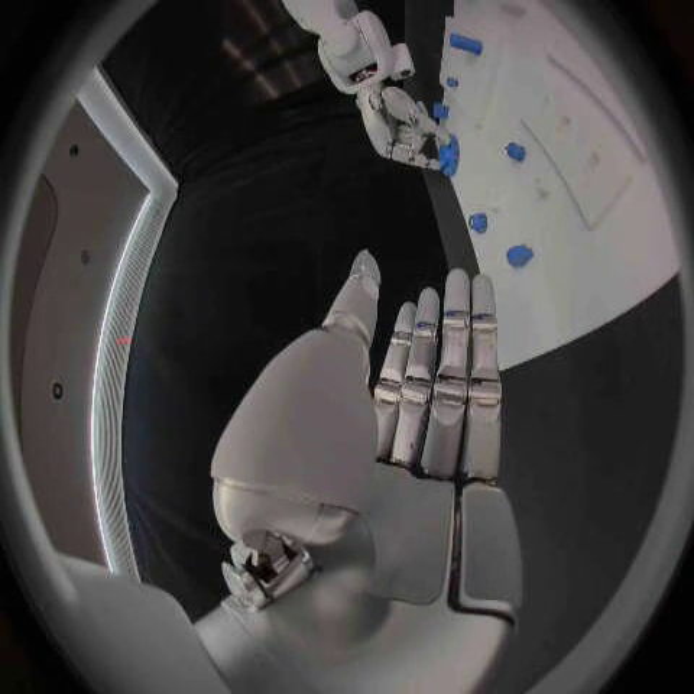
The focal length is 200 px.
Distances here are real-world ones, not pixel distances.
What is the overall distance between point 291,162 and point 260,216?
0.368 metres

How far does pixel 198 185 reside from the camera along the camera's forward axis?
110.2 cm

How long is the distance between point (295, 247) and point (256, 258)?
0.203m

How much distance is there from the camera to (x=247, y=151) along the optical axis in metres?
1.098

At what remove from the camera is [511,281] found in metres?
0.176

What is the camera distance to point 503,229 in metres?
0.171

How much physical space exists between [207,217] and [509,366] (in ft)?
5.051

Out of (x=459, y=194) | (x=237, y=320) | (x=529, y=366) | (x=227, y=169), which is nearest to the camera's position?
(x=529, y=366)

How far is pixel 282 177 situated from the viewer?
958mm

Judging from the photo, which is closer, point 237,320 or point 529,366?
point 529,366

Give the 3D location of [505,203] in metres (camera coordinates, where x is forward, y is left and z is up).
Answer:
(0.158, -0.171, 0.129)

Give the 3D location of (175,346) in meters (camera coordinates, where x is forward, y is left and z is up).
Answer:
(0.787, 0.905, 0.007)

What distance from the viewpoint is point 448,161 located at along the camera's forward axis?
238mm

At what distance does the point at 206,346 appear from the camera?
75.5 centimetres

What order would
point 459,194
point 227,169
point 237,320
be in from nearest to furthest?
point 459,194, point 237,320, point 227,169

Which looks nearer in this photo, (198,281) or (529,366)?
(529,366)

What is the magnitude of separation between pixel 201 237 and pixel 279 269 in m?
0.676

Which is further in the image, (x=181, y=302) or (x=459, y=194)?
(x=181, y=302)

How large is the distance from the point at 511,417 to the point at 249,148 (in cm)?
185.8

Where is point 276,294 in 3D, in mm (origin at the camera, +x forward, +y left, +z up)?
(793, 312, 181)

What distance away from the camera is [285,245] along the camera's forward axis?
2.763 feet

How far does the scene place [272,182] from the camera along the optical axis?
0.959m

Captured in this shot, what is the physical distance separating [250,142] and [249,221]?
31.63 inches
